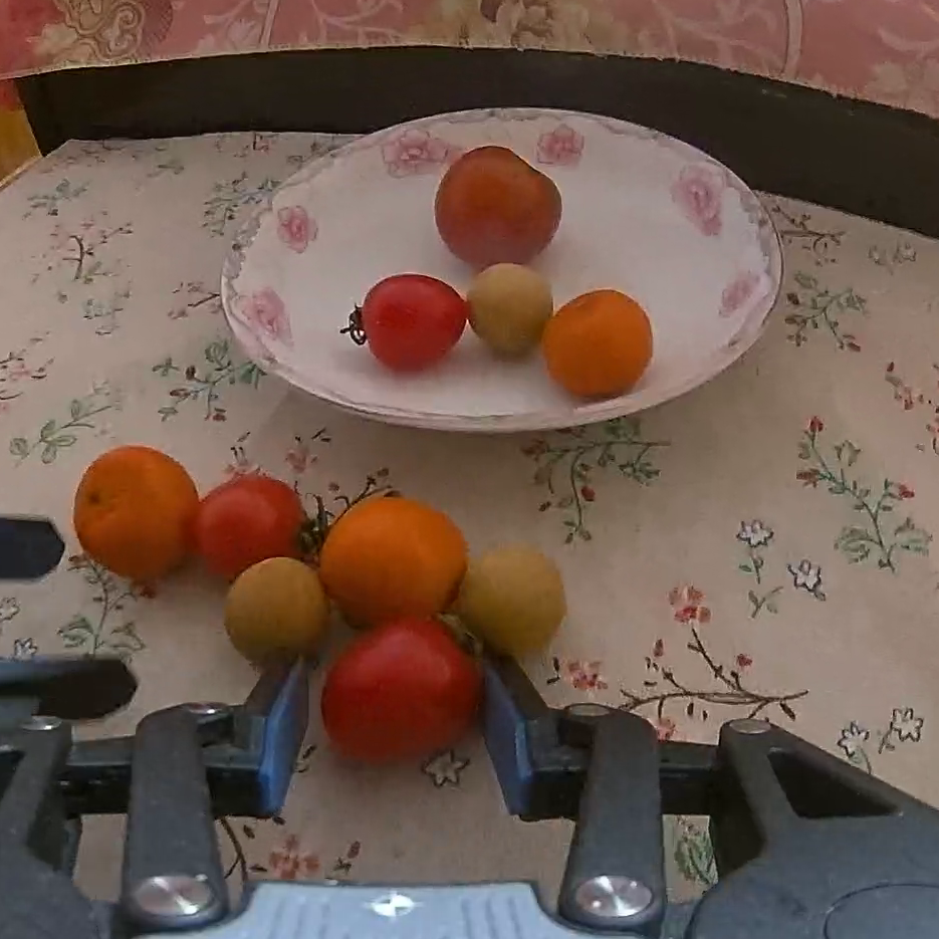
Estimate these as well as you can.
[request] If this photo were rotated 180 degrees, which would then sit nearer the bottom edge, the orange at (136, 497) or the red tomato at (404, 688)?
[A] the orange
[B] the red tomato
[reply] A
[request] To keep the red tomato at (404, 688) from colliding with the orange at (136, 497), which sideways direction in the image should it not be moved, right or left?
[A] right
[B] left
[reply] B
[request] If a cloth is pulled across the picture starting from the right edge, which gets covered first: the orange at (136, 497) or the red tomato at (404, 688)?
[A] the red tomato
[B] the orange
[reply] A
